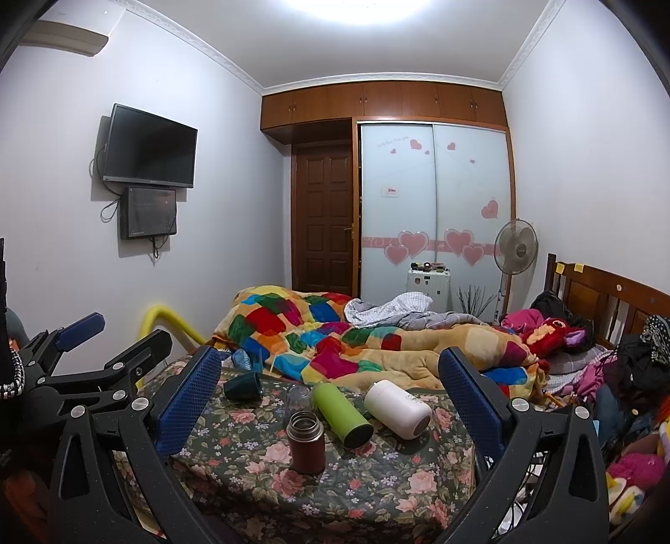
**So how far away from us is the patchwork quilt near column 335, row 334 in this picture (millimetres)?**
1079 millimetres.

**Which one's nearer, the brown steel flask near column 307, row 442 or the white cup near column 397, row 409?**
The brown steel flask.

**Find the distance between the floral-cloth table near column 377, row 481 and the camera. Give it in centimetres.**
33.8 centimetres.

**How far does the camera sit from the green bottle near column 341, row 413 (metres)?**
0.460 metres.

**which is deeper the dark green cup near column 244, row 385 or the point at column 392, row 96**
The point at column 392, row 96.

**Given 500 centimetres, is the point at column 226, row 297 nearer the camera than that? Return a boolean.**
True

